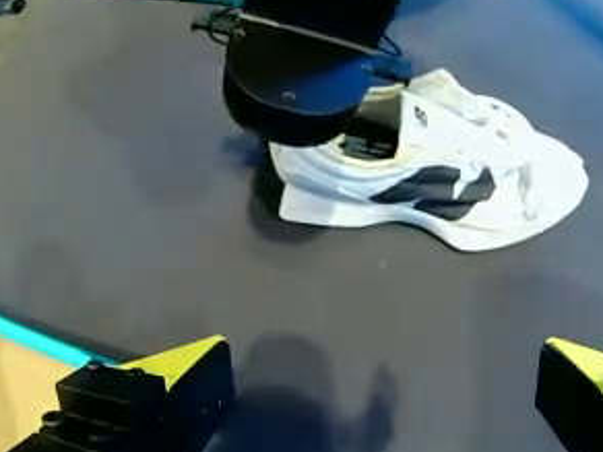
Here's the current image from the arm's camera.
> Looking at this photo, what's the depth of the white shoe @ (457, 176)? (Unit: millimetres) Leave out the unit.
301
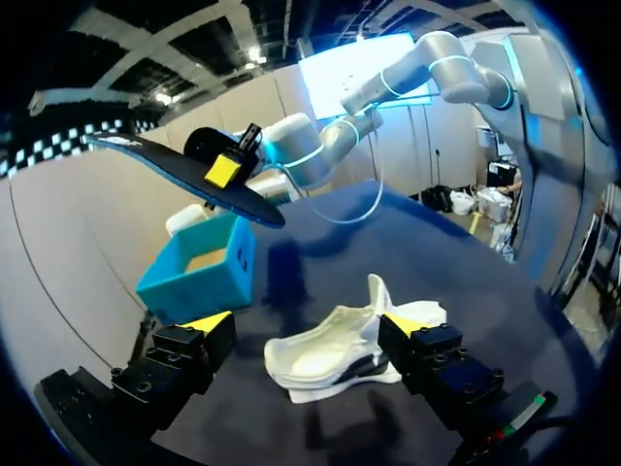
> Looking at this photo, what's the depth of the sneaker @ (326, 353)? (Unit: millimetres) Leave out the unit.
281
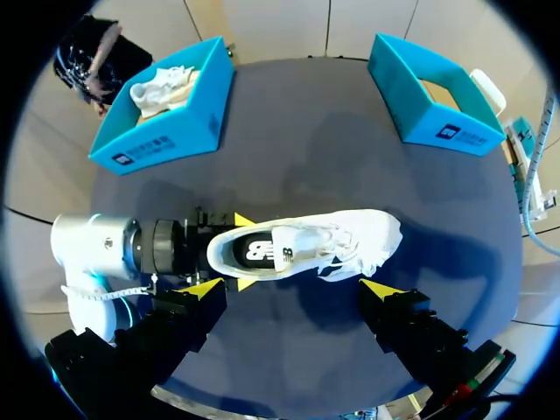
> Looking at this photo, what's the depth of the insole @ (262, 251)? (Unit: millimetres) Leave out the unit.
269
